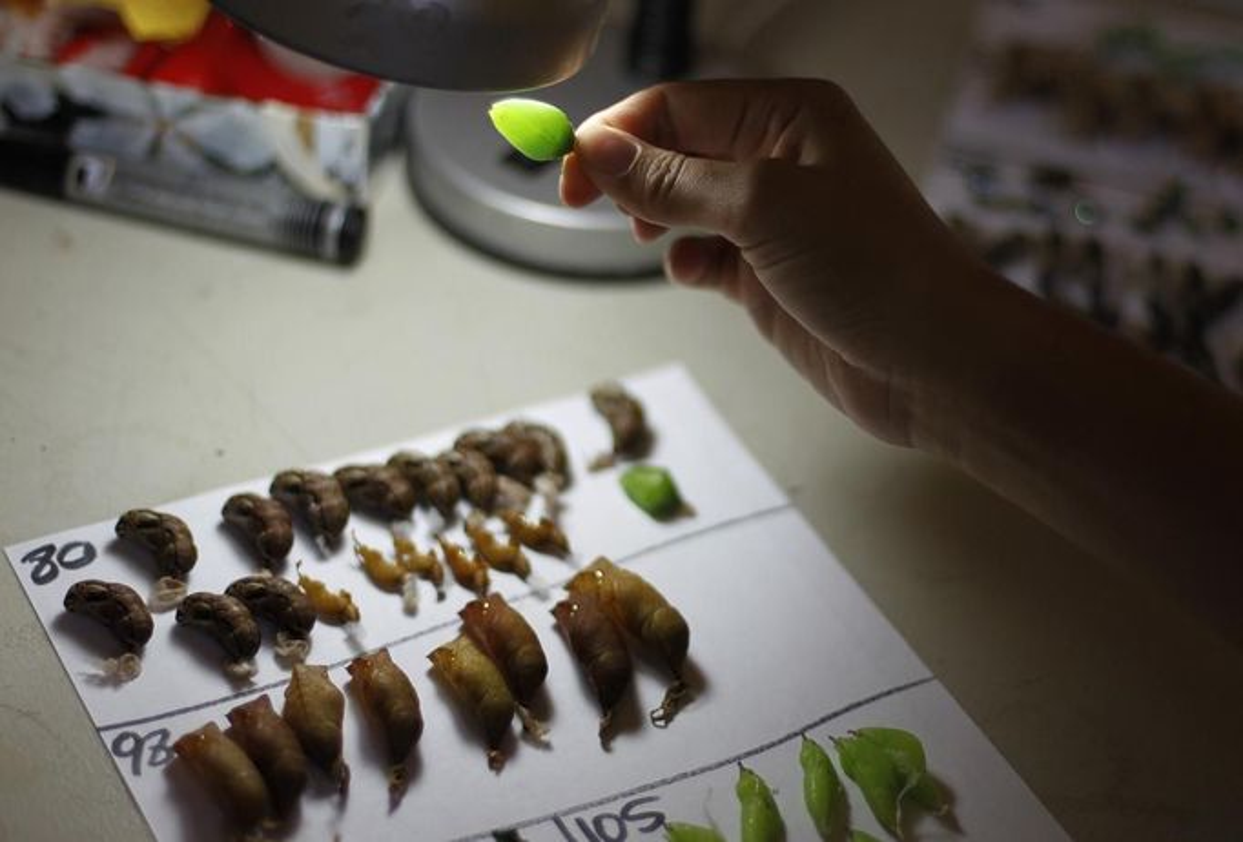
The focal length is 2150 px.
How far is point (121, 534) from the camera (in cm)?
79.7
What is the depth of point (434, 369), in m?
0.91
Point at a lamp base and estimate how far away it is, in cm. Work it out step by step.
Position in the image: (522, 184)
Edge pixels: (407, 113), (660, 256)
Size in the image = sqrt((660 - 407)**2 + (256 - 113)**2) = 291 px
Actual size ~ 13.0 cm
Depth = focal length * actual size / size in the image = 2150 * 13.0 / 291 = 96.0 cm
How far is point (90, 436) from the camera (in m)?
0.85
